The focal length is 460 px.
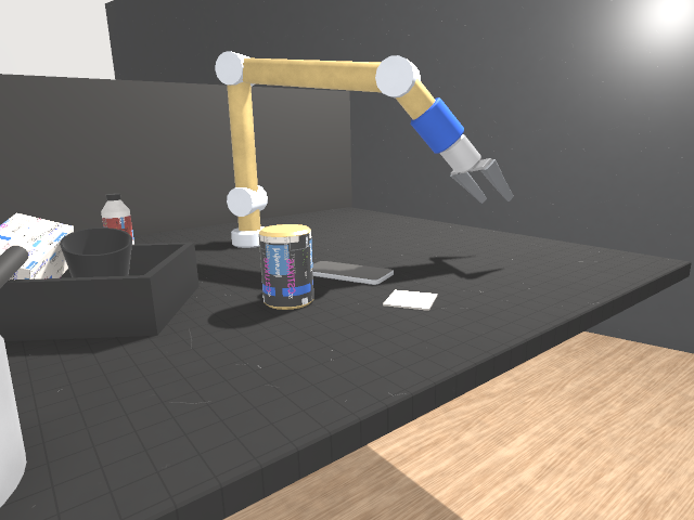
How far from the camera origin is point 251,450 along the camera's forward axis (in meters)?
0.36

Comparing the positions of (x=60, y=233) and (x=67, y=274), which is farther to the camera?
(x=67, y=274)

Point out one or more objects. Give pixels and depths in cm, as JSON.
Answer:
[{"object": "cup", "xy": [98, 245], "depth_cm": 68.0}, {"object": "can", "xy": [286, 265], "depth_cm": 63.2}, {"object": "tile", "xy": [411, 300], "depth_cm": 66.9}, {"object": "phone", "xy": [351, 272], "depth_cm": 79.8}]

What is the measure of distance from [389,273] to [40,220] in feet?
1.74

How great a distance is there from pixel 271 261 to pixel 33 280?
0.943 feet

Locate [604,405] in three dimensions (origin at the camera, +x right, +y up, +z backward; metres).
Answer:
(1.051, -0.595, -1.908)

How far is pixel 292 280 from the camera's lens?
63.9cm

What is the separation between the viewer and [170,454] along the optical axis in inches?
13.92

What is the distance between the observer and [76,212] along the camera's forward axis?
1114 mm

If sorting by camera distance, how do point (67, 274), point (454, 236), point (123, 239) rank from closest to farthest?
point (123, 239)
point (67, 274)
point (454, 236)

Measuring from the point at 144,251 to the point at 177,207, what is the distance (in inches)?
21.92

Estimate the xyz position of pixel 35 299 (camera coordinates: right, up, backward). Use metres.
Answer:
(-0.375, -0.047, -0.554)

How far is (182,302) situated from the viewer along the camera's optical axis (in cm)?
67.7

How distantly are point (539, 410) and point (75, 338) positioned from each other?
1799mm

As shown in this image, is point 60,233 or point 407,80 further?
point 407,80

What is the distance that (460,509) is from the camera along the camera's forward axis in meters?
1.39

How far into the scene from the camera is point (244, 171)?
3.307 ft

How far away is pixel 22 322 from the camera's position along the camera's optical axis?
560 millimetres
